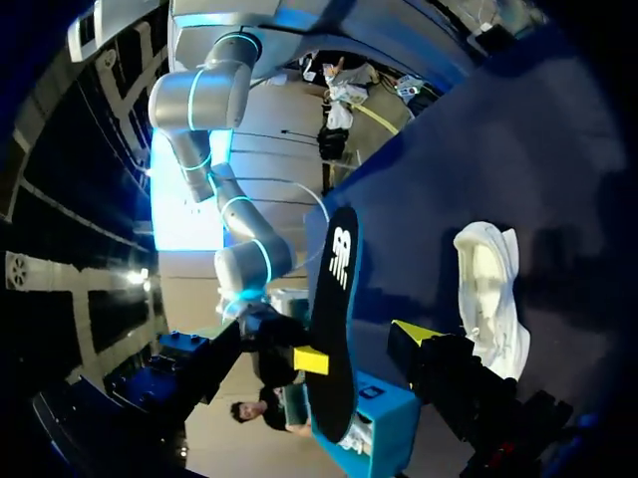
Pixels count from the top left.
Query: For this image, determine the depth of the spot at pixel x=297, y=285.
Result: 7 ft.
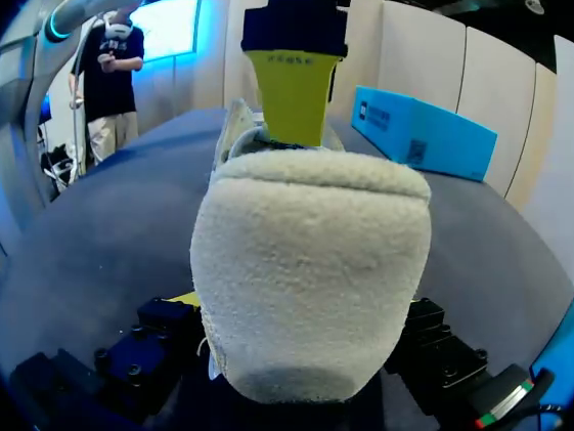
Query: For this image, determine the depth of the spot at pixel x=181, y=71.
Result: 5 ft.
